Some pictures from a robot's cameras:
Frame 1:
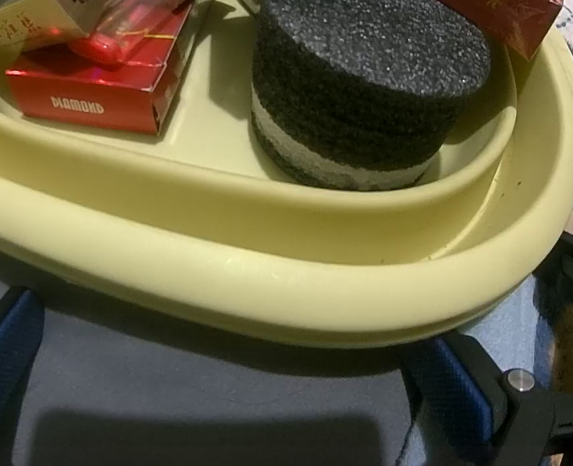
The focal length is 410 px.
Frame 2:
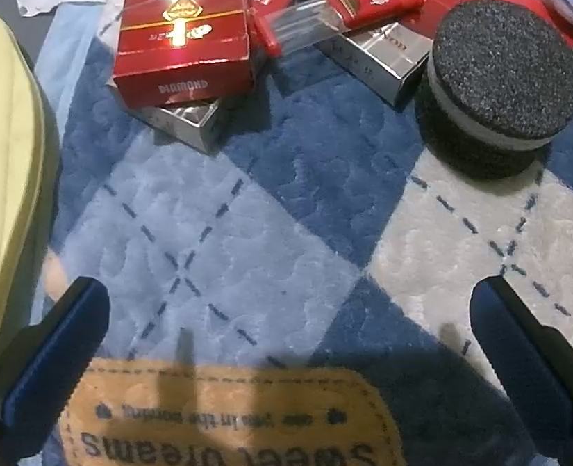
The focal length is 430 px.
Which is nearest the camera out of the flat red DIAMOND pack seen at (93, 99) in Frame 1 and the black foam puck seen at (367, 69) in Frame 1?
The black foam puck.

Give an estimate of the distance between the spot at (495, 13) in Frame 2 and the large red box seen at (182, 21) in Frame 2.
Roughly 13.6 cm.

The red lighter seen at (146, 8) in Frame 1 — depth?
Roughly 11.3 cm.

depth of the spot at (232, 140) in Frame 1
Roughly 12.9 cm.

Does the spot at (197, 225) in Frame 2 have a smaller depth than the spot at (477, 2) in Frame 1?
No.

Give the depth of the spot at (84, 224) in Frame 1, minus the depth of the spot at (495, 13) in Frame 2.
-8.5 cm.

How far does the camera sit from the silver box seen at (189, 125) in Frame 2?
Roughly 17.7 cm.

